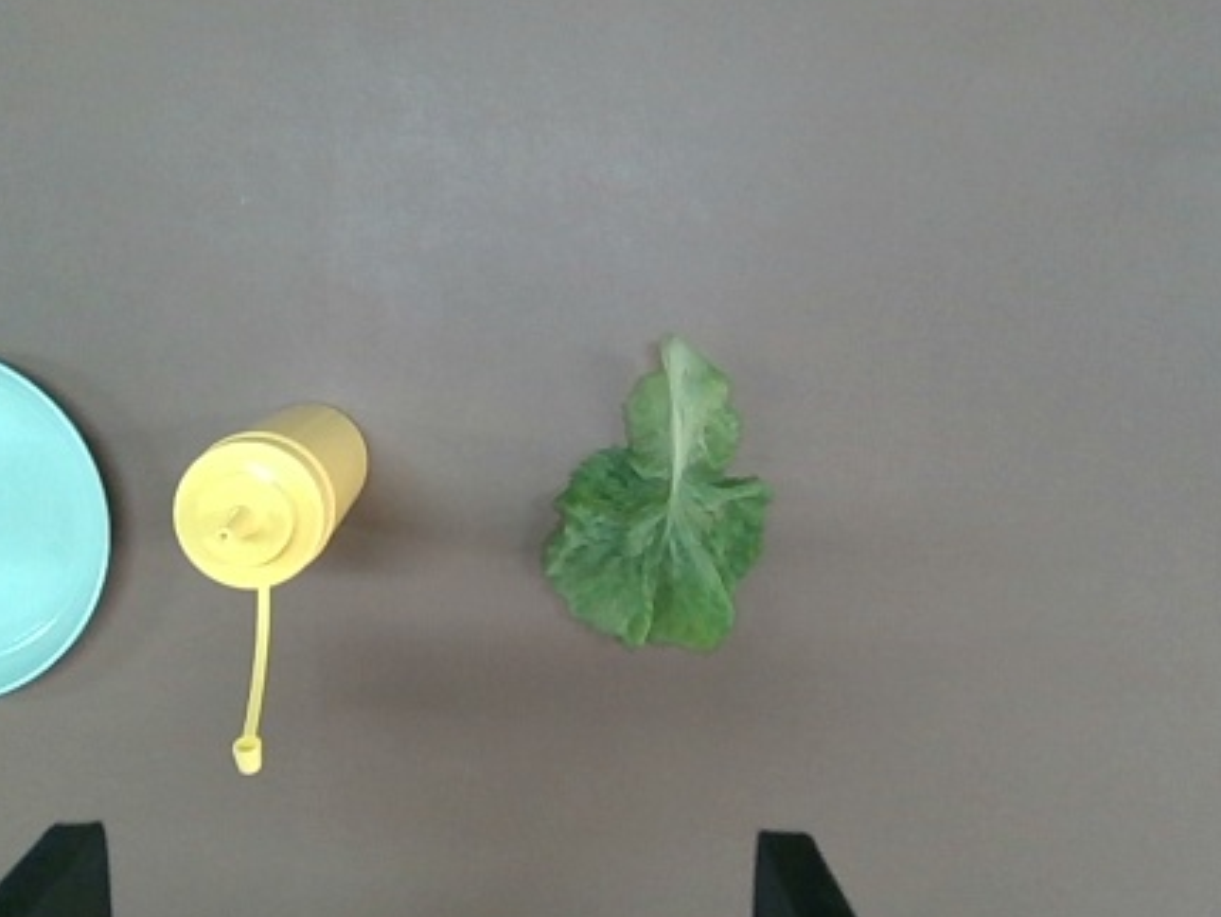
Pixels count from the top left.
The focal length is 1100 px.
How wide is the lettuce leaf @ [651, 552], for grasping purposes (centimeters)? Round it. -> 11 centimeters
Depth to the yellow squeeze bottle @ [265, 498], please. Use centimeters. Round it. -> 44 centimeters
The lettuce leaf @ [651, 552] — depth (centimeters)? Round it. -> 60 centimeters
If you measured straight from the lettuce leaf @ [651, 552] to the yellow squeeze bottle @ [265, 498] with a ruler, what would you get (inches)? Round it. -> 9 inches
